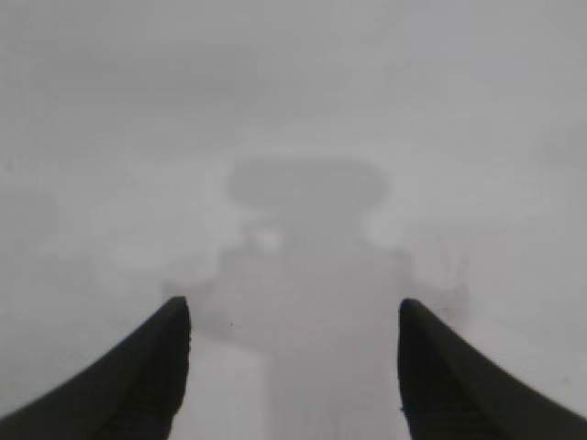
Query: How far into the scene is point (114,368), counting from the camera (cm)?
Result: 8.6 centimeters
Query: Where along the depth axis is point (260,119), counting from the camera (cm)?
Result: 26.7 centimeters
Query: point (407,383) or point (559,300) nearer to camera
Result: point (407,383)
